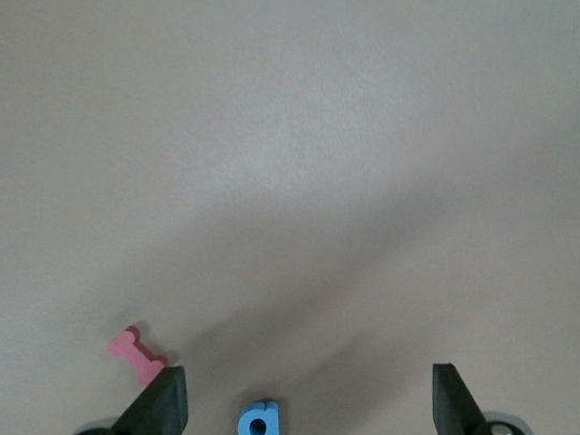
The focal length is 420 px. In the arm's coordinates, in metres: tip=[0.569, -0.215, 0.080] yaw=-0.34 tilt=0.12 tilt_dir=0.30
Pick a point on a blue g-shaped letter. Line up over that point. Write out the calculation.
Blue g-shaped letter: pixel (260, 423)
Spot straight below the gripper: (304, 313)
Error right in the picture ≈ -0.028 m
Error up in the picture ≈ -0.066 m
Picture right, in the arm's axes = (cos(yaw), sin(yaw)) = (cos(-0.34), sin(-0.34)) = (0.943, -0.333)
Picture up, in the arm's axes = (-sin(yaw), cos(yaw)) = (0.333, 0.943)
Move = error right × picture right + error up × picture up = -0.028 × (0.943, -0.333) + (-0.066) × (0.333, 0.943) = (-0.048, -0.053) m
Goal = tip + move = (0.569, -0.215) + (-0.048, -0.053) = (0.521, -0.268) m
Length of the move = √((-0.048)² + (-0.053)²) = 0.072 m
Lined up before moving (within 0.02 m)? 0.072 ≥ 0.02, so no
